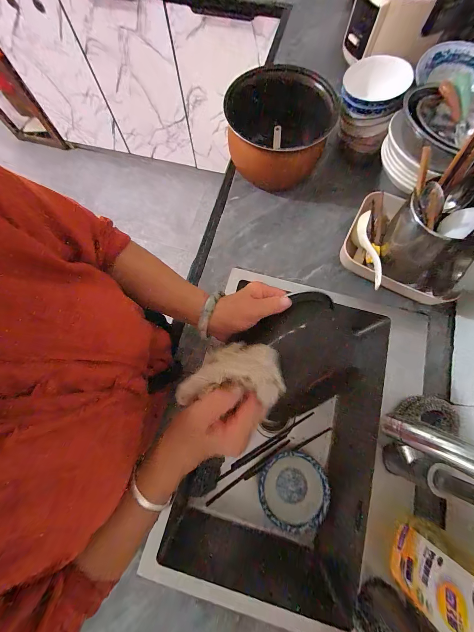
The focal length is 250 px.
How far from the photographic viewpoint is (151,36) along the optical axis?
3.053ft

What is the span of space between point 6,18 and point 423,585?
6.378ft

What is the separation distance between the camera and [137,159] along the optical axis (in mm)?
1540

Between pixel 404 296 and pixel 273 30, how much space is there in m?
1.02

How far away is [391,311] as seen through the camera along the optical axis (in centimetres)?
53.8

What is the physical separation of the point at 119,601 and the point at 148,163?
1.84 metres

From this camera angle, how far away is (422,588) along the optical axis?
333 millimetres

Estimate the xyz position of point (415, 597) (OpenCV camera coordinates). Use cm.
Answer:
(24.0, 37.8, 34.0)

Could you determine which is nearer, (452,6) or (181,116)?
(452,6)

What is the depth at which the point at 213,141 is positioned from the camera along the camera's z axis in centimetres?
134.2

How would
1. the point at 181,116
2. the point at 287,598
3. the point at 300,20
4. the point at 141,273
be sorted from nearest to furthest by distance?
the point at 141,273
the point at 287,598
the point at 300,20
the point at 181,116

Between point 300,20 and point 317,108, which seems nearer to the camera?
point 317,108

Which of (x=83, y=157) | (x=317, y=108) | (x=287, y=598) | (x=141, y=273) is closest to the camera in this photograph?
(x=141, y=273)

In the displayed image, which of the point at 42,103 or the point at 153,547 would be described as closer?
the point at 153,547

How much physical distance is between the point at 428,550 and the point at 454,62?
0.93 m

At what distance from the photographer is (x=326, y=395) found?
644 millimetres

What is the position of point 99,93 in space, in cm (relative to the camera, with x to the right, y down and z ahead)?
(-63.5, -103.0, 117.1)

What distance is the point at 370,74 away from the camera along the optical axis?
493 mm

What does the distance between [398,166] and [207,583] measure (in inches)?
32.39

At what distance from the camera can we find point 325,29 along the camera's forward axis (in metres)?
0.83

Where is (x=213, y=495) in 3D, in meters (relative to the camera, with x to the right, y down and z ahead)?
(-0.056, 0.428, 0.602)

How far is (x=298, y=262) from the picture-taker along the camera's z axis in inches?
22.86

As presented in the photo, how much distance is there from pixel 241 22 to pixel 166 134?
628 mm
